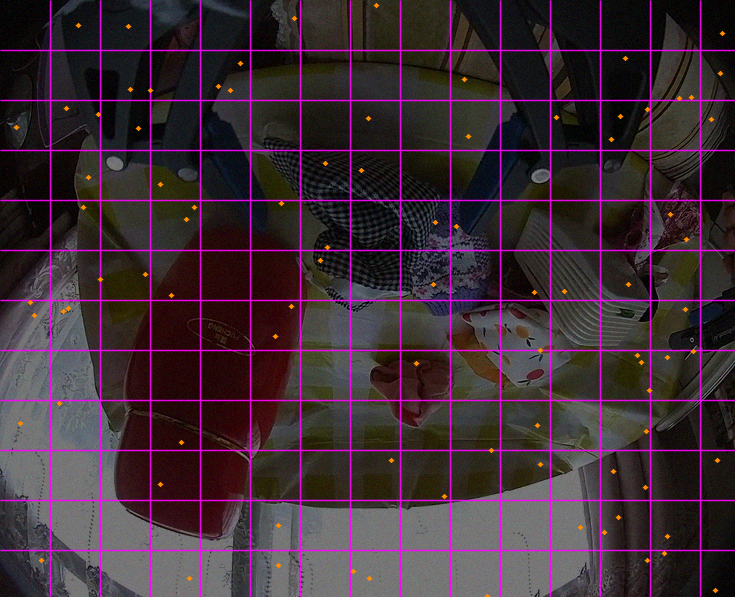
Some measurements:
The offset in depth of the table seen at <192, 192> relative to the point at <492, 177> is 11.2 cm.
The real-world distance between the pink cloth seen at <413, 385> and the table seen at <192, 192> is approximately 30.3 cm.
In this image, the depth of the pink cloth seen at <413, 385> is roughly 31.9 cm.
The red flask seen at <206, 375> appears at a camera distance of 14.0 cm.
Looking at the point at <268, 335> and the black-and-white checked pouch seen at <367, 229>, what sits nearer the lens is the black-and-white checked pouch seen at <367, 229>.
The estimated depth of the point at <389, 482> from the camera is 47.1 cm.
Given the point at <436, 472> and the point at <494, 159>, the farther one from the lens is the point at <436, 472>.
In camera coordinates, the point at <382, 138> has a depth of 17.3 cm.
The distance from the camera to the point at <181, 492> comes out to 10.6 cm.
